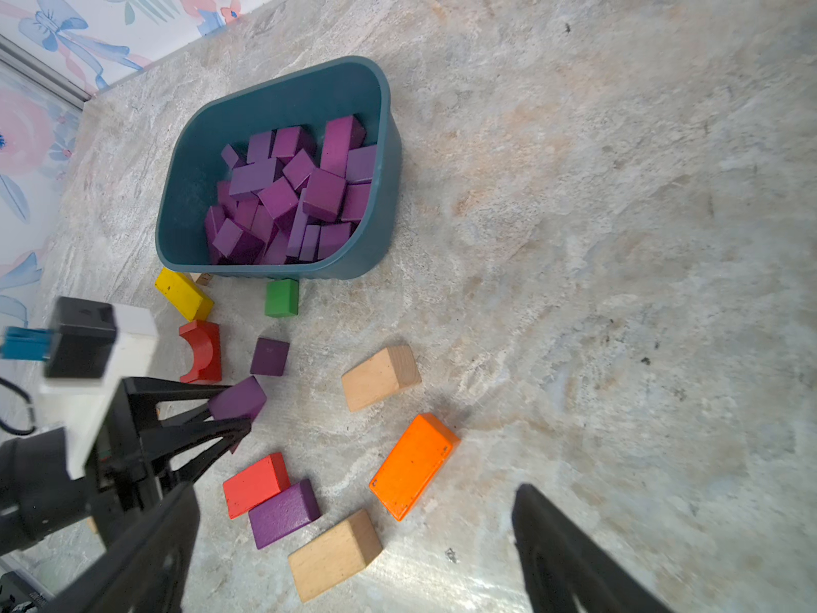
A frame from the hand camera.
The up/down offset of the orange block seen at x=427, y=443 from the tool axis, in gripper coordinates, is 0.10 m down.
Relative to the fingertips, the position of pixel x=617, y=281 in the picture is higher.
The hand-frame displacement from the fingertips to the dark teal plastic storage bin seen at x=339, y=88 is 0.02 m to the left, 0.11 m up and 0.27 m forward.
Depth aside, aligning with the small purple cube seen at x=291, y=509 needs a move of 0.06 m to the left and 0.18 m down.
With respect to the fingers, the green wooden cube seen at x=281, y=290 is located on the left.
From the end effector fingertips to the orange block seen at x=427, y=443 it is 0.15 m.
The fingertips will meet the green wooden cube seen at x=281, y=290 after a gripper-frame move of 0.08 m to the left, 0.05 m down and 0.25 m forward.
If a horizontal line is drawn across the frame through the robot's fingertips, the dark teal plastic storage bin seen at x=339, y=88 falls above it.
